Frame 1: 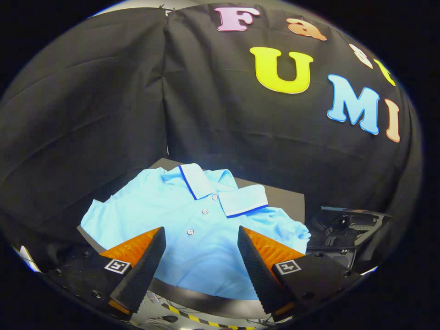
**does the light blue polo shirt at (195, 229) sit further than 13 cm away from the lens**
Yes

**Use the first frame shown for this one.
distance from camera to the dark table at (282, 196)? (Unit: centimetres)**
29.7 cm

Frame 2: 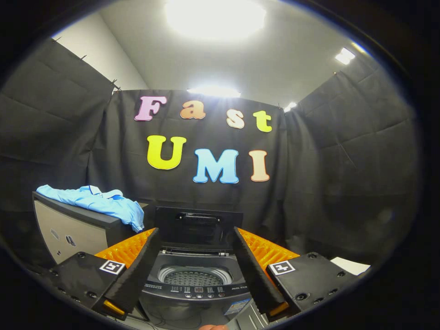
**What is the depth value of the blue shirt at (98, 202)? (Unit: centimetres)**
31.1 cm

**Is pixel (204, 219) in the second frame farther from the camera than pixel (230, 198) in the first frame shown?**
Yes

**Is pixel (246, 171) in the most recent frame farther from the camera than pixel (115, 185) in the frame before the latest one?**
Yes

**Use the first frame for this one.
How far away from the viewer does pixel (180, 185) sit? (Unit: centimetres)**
27.8 cm

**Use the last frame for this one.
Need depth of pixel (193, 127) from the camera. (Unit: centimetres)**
124.1 cm

